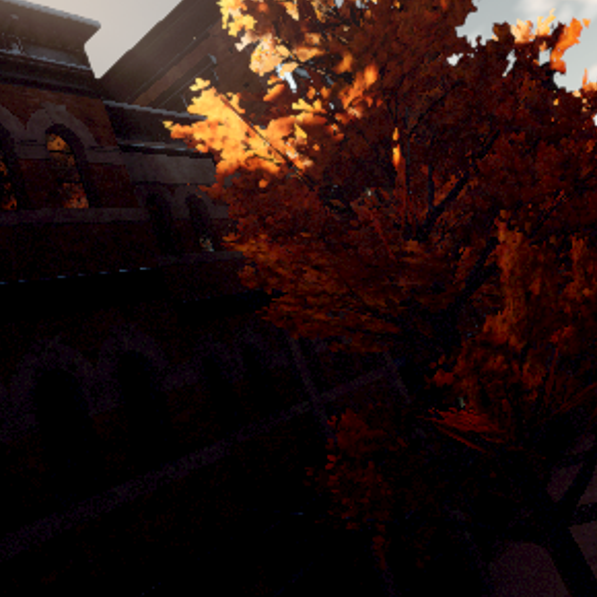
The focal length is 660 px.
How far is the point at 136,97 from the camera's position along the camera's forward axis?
18908 millimetres

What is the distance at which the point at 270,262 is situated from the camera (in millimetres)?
6736

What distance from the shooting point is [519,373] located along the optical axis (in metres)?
7.44

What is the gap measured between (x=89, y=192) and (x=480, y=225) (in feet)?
15.7

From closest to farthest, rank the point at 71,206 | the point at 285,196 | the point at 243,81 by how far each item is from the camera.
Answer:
the point at 285,196 → the point at 71,206 → the point at 243,81

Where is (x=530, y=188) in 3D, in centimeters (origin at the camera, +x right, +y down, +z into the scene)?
(253, -126, 749)

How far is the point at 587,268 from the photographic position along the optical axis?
13.8 meters

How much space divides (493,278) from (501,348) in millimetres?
7095

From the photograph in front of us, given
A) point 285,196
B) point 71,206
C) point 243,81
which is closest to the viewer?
point 285,196

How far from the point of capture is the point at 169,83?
18192 mm

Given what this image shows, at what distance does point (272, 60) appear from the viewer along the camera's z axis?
366 inches

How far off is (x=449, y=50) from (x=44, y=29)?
16.6ft

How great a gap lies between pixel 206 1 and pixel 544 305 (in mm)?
13233

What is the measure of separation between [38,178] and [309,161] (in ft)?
9.93

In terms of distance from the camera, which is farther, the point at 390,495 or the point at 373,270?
the point at 390,495

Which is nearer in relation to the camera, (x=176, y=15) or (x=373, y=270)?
(x=373, y=270)

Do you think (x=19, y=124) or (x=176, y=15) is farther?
(x=176, y=15)

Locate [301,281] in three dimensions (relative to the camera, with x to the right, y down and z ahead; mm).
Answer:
(16, -223, 7029)

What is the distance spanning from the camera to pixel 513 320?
23.6 ft

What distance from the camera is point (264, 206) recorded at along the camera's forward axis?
6679 millimetres

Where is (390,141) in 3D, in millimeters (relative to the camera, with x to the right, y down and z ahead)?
(1012, -1766, 7253)

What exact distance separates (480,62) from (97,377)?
5.73 meters

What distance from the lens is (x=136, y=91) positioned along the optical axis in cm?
1868
